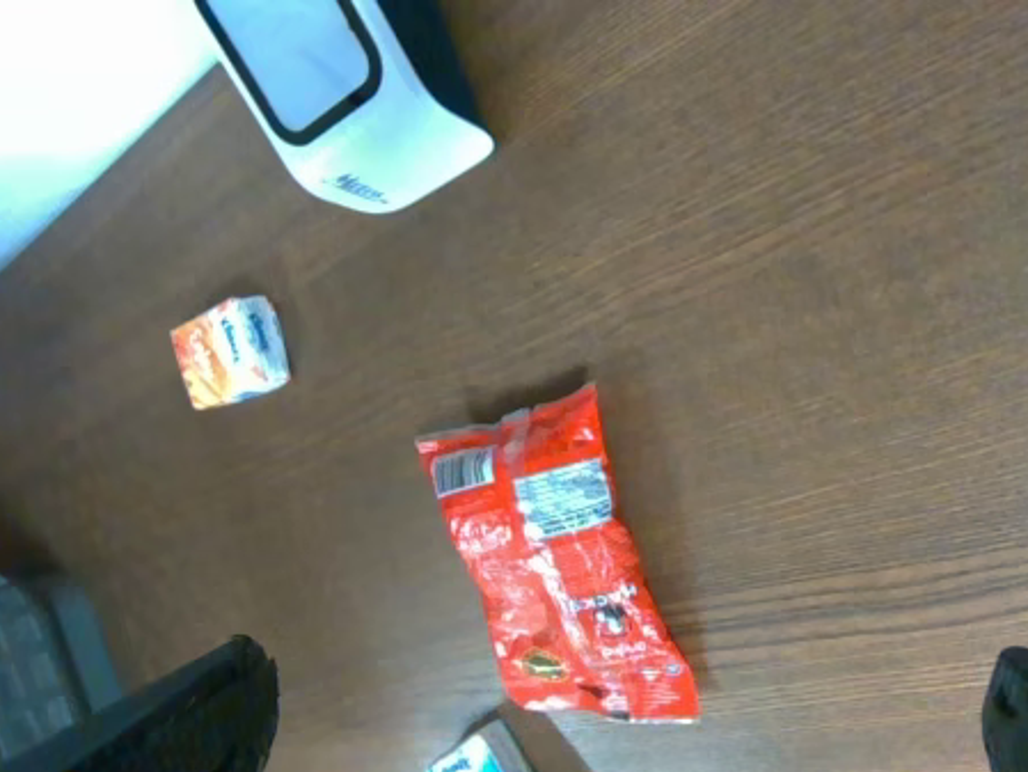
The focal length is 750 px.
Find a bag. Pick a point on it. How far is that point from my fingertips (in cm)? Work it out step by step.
Where the fingertips would meet: pixel (626, 683), depth ~ 9.5 cm
Bag: pixel (584, 651), depth ~ 36.2 cm
Ahead = object depth - fingertip depth = 36.2 - 9.5 = 26.7 cm
Right of the fingertips ~ -2.1 cm
Down from the fingertips ~ 8.3 cm
Distance = sqrt(ahead**2 + right**2 + down**2) = sqrt(26.7**2 + (-2.1)**2 + 8.3**2) = 28.0 cm
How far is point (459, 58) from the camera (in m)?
0.374
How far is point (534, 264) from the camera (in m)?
0.373
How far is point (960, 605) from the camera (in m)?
0.306
